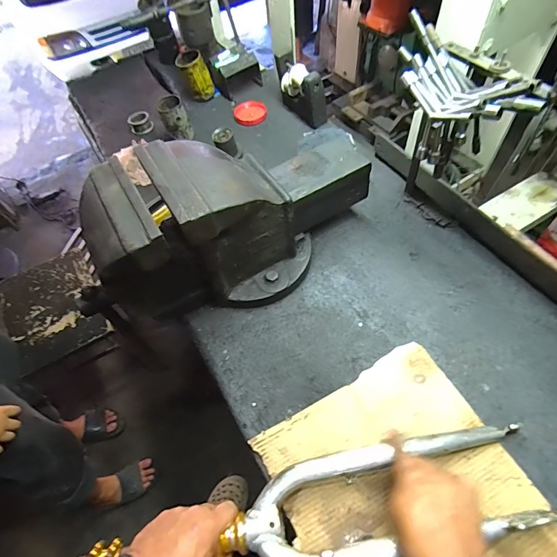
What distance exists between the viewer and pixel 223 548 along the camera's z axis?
0.454 meters

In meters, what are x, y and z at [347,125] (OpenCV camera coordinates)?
(0.231, -0.514, 1.222)

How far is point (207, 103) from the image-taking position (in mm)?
1077

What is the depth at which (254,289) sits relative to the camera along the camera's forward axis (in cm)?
70.4

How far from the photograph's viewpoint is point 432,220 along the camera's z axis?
2.567 ft

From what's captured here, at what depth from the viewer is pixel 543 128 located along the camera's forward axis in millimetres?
770

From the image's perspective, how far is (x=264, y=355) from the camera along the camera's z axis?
659 millimetres

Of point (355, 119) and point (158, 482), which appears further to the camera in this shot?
point (158, 482)

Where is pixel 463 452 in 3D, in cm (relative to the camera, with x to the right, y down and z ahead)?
(27.2, 25.6, 53.4)

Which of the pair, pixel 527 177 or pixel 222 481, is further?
pixel 222 481

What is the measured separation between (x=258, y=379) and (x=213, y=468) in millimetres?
907

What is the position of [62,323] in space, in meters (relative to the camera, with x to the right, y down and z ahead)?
(-0.653, 0.136, 1.096)

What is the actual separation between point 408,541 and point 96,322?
1.031 m

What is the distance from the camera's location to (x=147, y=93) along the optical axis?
1.180 meters

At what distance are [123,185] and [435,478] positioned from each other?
0.545 meters

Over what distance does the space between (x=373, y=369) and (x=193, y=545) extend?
0.360 meters

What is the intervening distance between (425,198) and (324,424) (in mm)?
520

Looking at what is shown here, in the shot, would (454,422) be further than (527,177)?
No

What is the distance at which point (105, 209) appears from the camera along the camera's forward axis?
1.678 feet

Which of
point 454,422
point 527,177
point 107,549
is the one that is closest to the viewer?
point 107,549

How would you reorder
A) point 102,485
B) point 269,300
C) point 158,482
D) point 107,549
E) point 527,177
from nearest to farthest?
point 107,549 < point 269,300 < point 527,177 < point 102,485 < point 158,482

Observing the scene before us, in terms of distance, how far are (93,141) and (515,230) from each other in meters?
1.156

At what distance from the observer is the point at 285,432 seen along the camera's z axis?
0.578 meters
